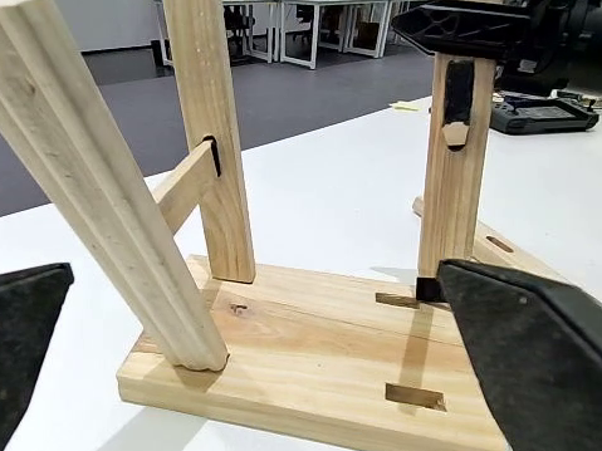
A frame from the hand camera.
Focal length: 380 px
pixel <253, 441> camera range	21.8 centimetres
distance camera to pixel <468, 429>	20.9 centimetres
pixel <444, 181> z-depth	26.4 centimetres
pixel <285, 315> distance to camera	28.2 centimetres
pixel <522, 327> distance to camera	6.8 centimetres
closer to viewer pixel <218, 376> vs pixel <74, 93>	pixel <74, 93>
